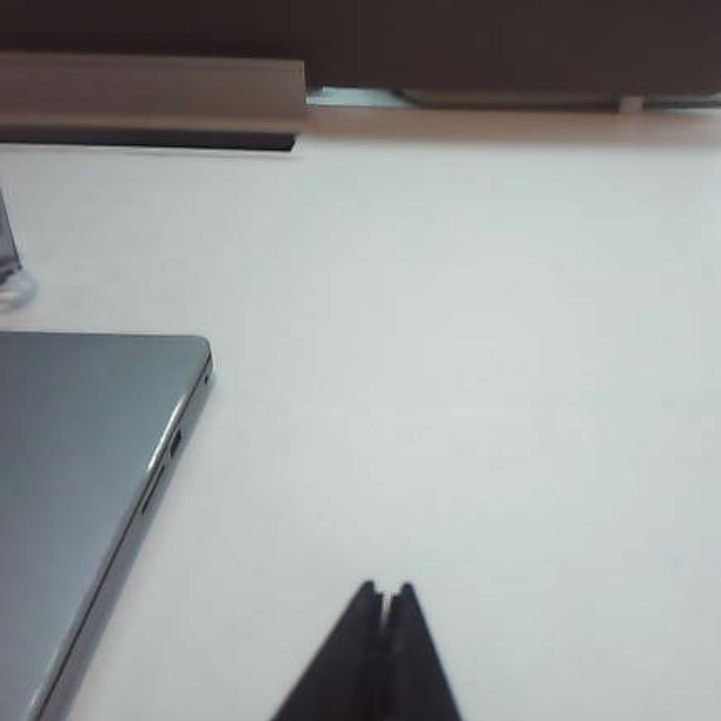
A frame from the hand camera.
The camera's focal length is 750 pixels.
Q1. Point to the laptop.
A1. column 35, row 473

